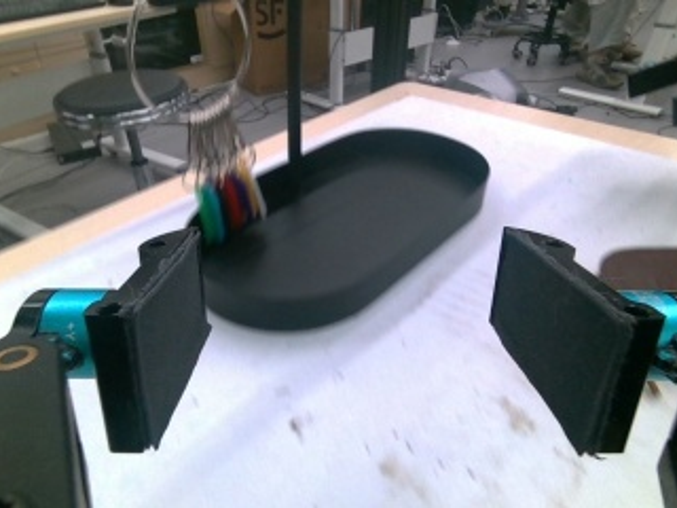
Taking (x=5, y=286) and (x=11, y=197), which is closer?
(x=5, y=286)

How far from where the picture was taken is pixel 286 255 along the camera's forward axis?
0.352 m

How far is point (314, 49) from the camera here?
2.587 metres

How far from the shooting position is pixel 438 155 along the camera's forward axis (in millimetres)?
467

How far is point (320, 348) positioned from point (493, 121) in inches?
16.76

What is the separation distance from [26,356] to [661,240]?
43.8 centimetres

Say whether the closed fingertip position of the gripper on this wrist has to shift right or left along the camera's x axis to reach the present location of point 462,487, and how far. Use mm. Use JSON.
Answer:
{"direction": "right", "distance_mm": 54}

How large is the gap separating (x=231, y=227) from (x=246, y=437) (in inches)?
6.55

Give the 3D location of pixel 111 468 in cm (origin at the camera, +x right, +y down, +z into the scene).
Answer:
(-11.0, 10.4, 21.4)

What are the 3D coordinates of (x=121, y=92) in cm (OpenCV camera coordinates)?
(-50.8, -37.9, 103.9)

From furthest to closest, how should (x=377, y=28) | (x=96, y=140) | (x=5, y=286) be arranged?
(x=96, y=140) → (x=377, y=28) → (x=5, y=286)

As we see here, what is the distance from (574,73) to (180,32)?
235.3 centimetres

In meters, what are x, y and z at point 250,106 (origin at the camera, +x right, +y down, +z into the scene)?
(-0.471, -0.783, 2.420)

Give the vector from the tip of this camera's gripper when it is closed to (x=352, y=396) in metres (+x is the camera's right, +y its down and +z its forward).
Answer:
(0.005, 0.071, 0.139)

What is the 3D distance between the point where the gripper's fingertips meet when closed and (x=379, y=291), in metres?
0.199

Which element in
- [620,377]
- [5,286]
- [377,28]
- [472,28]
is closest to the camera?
[620,377]

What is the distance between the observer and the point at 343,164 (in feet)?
1.537

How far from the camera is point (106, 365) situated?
0.070 meters

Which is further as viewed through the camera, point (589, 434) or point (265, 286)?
point (265, 286)

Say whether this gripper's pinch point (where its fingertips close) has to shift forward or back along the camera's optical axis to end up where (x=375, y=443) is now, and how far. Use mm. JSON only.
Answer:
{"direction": "forward", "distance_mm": 117}

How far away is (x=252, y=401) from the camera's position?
248 mm

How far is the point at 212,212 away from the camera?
0.328 meters

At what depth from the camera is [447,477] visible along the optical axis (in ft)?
0.717

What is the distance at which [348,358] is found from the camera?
10.80 inches

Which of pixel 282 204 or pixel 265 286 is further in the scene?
pixel 282 204

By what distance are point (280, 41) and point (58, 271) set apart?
2418 millimetres

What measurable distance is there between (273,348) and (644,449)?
0.651 ft
